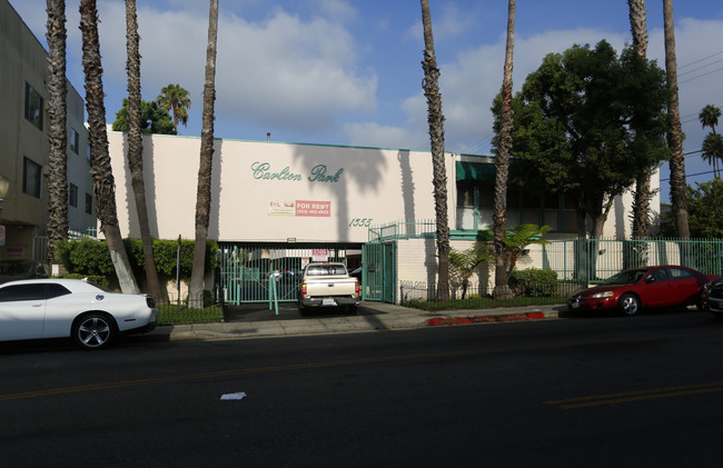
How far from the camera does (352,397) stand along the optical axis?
6438 mm

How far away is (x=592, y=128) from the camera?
21344 mm

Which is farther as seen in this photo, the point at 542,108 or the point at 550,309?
the point at 542,108

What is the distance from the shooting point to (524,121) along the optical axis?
2312cm

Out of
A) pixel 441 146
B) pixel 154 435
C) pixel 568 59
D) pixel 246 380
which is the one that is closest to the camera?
pixel 154 435

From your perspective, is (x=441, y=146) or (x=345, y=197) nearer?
(x=441, y=146)

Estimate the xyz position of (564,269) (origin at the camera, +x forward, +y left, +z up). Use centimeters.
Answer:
(2119, -794, -139)

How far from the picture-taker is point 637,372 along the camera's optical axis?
7.35m

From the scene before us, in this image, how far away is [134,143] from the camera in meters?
17.9

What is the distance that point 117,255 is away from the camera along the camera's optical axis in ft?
53.7

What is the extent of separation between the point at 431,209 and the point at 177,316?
14346 millimetres

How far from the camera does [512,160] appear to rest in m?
24.8

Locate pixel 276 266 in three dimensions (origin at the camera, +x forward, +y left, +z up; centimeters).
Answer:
(2352, 369, -140)

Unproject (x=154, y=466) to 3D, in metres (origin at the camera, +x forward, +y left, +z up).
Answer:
(4.36, 1.67, -1.87)

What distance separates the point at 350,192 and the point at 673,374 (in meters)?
19.4

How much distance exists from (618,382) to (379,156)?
2031cm

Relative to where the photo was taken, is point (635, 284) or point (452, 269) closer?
point (635, 284)

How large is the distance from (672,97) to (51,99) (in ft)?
73.5

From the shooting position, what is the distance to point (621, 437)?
4863mm

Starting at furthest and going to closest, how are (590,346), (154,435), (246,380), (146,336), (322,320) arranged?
(322,320) > (146,336) > (590,346) > (246,380) > (154,435)

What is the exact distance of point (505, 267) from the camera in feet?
63.4

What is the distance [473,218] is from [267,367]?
20.0 metres

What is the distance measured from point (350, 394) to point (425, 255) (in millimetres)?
13955
